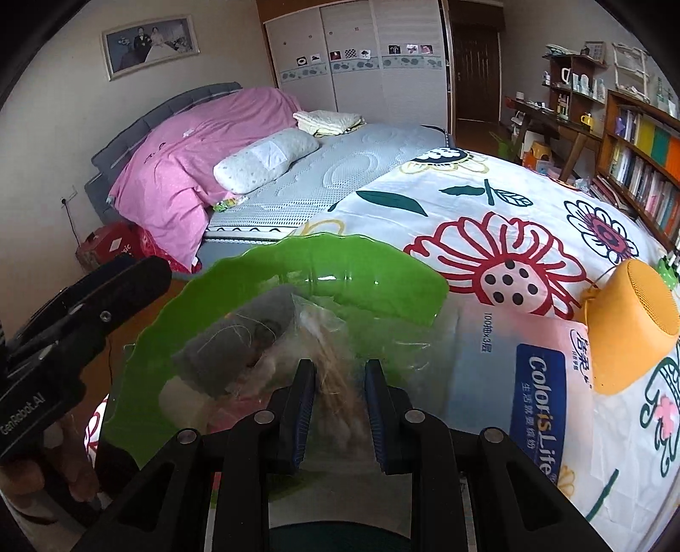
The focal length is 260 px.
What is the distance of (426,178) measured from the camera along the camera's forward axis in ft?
1.106

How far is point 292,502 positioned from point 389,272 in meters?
0.161

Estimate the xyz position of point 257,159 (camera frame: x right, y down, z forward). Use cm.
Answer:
(-42.9, -71.3, 114.9)

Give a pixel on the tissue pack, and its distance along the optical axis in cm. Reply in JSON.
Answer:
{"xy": [510, 382], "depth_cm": 9.6}

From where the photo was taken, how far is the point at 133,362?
5.87 inches

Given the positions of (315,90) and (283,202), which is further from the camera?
(315,90)

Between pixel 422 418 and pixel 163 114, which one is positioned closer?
pixel 422 418

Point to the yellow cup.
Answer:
(628, 327)

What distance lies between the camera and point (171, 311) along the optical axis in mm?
175

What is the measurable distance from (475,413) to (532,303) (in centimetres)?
13.5

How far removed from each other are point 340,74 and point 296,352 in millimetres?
3660

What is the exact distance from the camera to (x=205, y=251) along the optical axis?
1.109m

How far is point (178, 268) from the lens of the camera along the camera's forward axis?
4.147 ft

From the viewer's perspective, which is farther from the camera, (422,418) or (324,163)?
(324,163)

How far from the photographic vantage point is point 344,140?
1.589 m

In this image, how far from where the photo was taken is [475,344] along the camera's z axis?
4.54 inches

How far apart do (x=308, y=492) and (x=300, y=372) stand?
8.2 cm

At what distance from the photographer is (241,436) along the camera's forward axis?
0.066 metres

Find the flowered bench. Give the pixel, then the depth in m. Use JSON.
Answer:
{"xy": [488, 204], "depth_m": 0.272}

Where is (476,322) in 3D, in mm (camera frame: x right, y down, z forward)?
(69, 12, 123)
